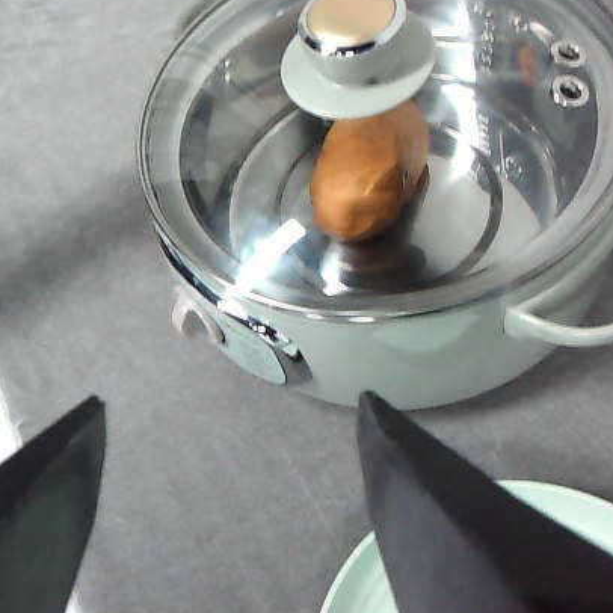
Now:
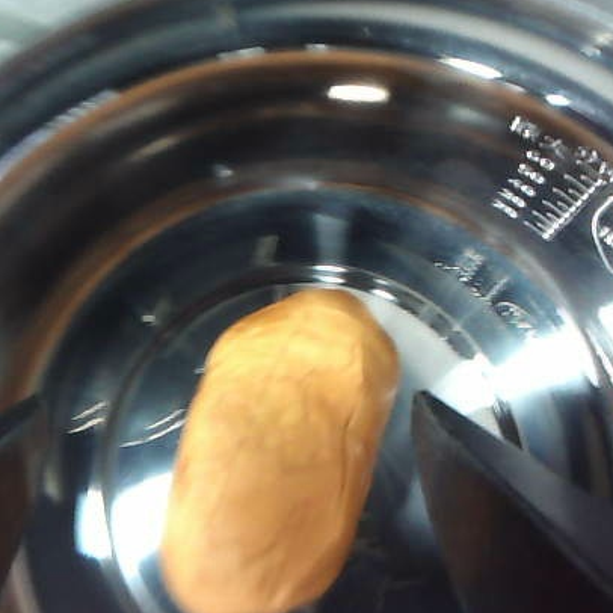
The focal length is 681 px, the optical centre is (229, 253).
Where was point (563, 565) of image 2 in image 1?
on the gripper
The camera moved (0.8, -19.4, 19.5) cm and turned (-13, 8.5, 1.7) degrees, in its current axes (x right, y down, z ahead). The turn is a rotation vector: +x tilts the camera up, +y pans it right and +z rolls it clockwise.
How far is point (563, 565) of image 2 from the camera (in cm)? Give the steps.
Same point in image 1: it moves with the camera, so can't triangulate
Estimated depth ≈ 7.9 cm
